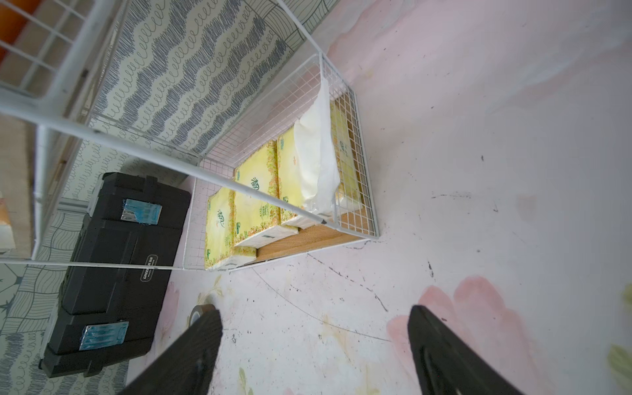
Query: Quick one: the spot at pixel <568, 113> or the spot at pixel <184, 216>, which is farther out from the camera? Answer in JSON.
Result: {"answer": "spot at pixel <184, 216>"}
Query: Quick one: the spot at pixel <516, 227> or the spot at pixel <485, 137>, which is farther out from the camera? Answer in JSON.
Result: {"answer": "spot at pixel <485, 137>"}
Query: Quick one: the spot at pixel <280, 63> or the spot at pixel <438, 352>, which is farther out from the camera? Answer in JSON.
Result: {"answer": "spot at pixel <280, 63>"}
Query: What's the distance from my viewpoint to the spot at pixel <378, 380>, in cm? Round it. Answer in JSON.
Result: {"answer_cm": 21}
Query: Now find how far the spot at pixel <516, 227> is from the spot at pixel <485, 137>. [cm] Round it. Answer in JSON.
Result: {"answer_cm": 8}
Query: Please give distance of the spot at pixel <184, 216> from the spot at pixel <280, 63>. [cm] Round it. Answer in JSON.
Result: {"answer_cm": 45}
